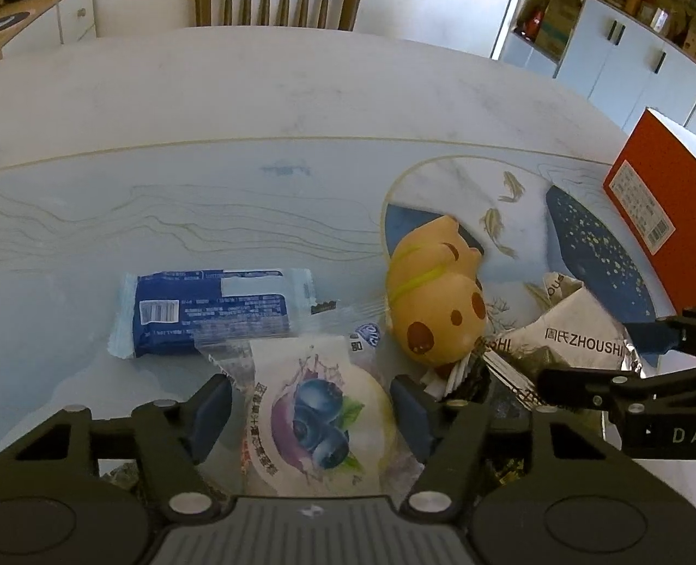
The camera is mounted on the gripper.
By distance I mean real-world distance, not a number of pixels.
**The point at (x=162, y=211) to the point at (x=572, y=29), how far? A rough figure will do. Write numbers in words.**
two hundred eighty-five centimetres

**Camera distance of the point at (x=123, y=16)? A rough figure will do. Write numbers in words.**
eighty-four centimetres

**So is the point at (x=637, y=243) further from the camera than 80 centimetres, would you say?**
no

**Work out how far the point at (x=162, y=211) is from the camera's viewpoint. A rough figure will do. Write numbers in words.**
twenty-four centimetres

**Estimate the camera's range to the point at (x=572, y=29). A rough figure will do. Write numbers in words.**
one hundred ninety-seven centimetres

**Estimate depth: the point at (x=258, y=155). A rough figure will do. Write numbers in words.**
twenty-nine centimetres

